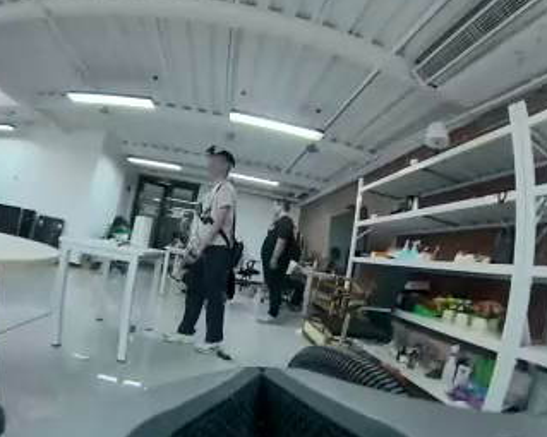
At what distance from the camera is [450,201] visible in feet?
8.320

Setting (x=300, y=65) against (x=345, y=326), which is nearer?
(x=345, y=326)

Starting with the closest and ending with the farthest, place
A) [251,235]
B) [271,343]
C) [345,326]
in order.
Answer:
1. [345,326]
2. [271,343]
3. [251,235]

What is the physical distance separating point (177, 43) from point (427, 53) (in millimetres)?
2602

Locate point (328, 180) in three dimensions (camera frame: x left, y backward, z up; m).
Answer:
(-1.324, -6.197, 0.918)

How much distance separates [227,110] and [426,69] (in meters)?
2.856

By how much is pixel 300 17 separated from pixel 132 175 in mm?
5323

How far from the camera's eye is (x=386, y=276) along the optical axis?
2312 mm

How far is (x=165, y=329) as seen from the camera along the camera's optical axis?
7.810ft

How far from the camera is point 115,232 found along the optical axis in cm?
509.8

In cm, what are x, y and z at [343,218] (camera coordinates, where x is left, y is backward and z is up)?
(-118.6, -430.9, 0.7)

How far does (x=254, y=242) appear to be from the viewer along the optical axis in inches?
234.98

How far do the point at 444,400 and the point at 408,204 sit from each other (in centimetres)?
178.5

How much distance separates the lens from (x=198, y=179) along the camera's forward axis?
6048 millimetres

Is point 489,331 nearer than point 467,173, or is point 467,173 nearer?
point 489,331

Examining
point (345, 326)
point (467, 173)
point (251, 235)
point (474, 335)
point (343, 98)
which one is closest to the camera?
point (474, 335)

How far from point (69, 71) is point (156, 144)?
2721 mm

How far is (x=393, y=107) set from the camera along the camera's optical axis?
123.11 inches

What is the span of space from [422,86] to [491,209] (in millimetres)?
1458

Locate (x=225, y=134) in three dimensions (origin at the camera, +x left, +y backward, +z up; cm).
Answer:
(89.6, -477.2, 160.4)

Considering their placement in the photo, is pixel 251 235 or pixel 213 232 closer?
pixel 213 232

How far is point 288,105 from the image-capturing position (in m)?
3.566

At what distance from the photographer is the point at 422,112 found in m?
3.073
